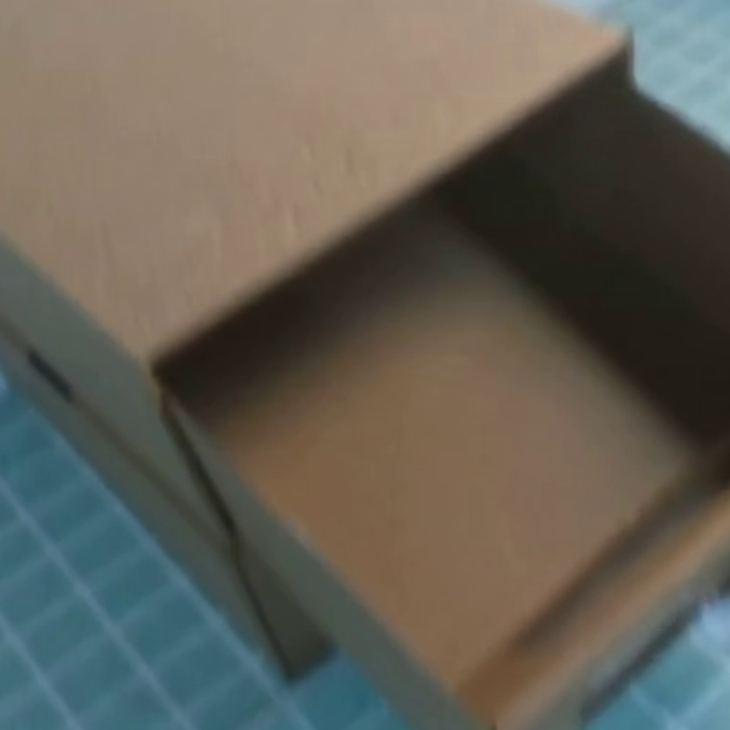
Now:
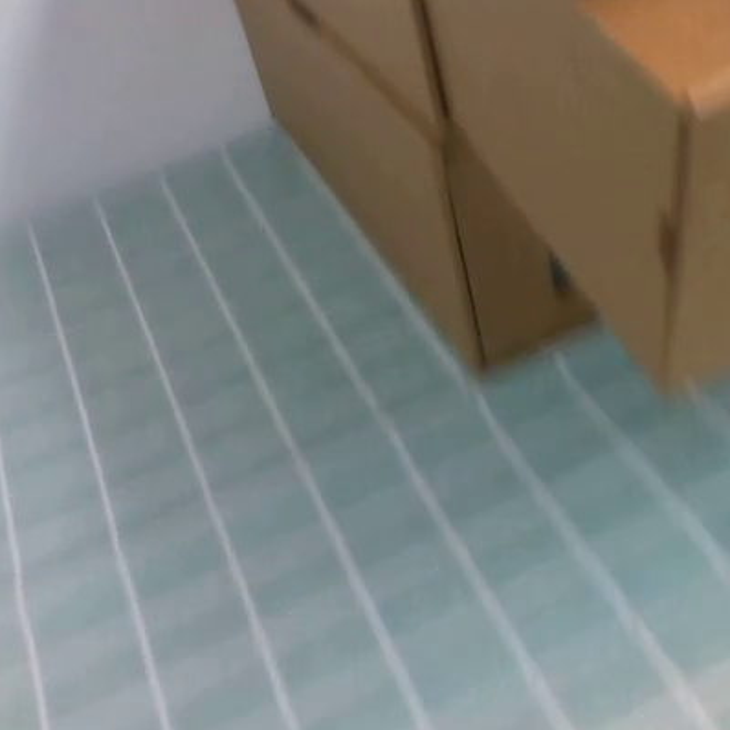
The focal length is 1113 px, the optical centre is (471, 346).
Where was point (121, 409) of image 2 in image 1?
out of view
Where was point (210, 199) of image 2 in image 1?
out of view
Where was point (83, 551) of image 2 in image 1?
out of view
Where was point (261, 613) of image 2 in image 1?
out of view
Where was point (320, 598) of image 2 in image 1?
out of view
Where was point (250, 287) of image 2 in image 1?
[34, 606]
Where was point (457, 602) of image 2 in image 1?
out of view
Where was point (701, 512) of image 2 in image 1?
out of view
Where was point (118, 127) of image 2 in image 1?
out of view
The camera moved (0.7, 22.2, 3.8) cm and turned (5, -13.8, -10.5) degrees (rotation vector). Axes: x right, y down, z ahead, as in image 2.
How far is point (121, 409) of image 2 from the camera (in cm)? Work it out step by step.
Match in image 1: out of view, so can't triangulate
Estimated depth ≈ 61.8 cm
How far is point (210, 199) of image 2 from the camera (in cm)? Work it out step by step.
Match in image 1: out of view, so can't triangulate
Estimated depth ≈ 76.9 cm
